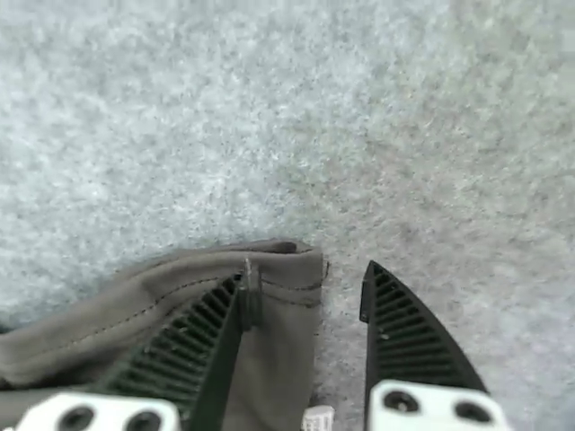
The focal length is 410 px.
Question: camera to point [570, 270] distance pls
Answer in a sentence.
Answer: Point [570, 270] sits about 0.151 m away.

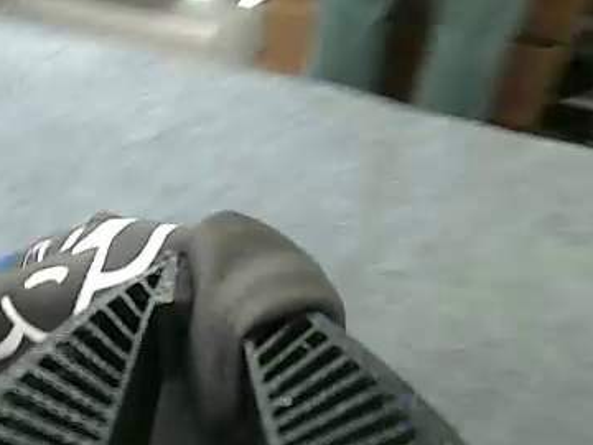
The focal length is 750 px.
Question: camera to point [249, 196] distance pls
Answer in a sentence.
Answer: Point [249, 196] sits about 0.478 m away.

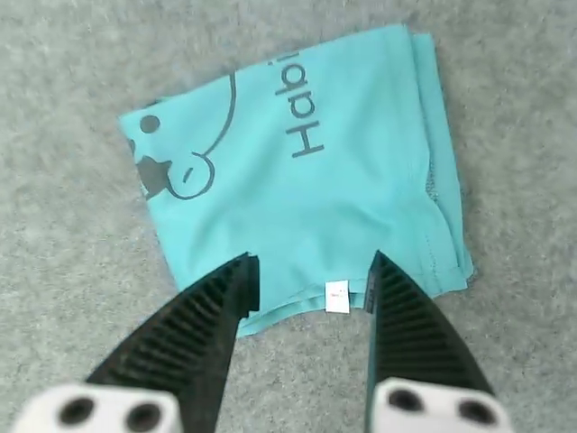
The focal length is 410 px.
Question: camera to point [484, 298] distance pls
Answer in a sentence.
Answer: Point [484, 298] sits about 0.252 m away.

